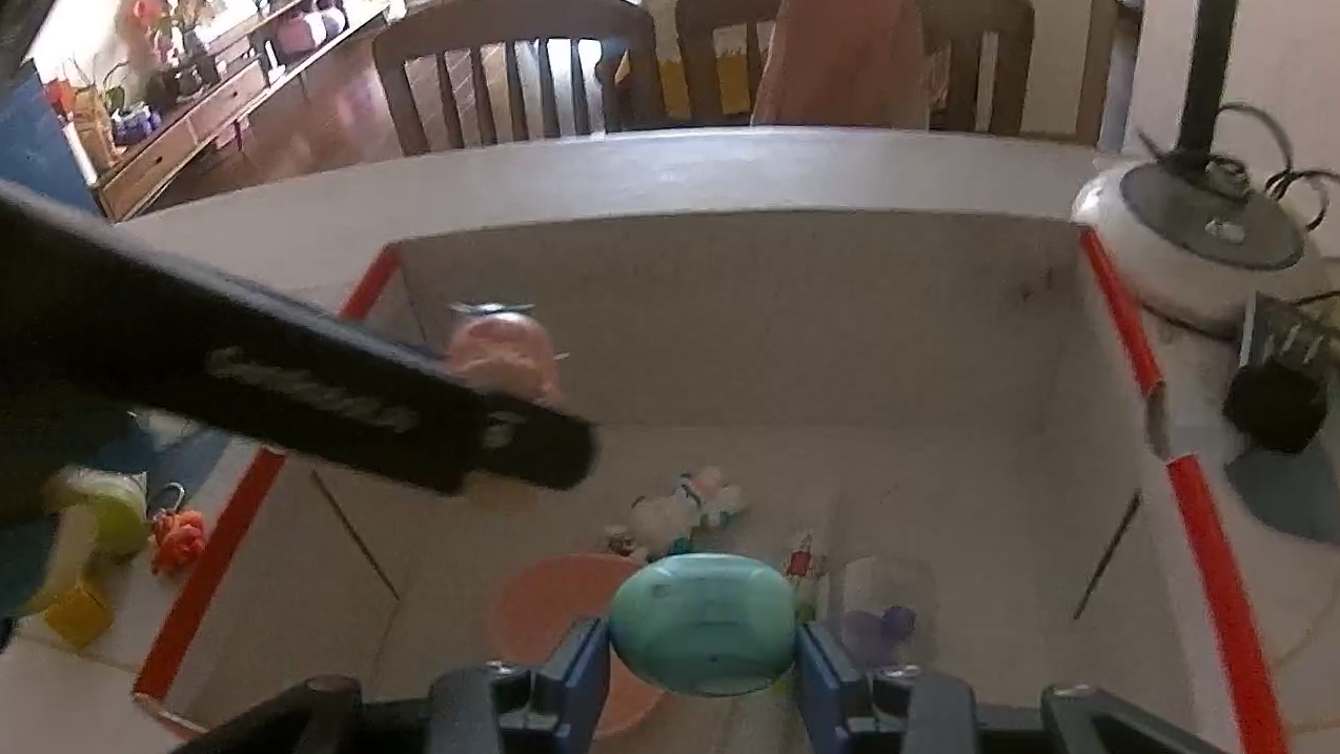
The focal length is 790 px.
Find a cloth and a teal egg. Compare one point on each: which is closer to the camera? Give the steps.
Cloth: at (847, 56), depth ≈ 85.7 cm
Teal egg: at (695, 620), depth ≈ 12.5 cm
Comparison: 12.5 < 85.7
Answer: teal egg
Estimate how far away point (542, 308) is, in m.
0.307
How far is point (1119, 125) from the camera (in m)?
2.098
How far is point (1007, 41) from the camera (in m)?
0.801
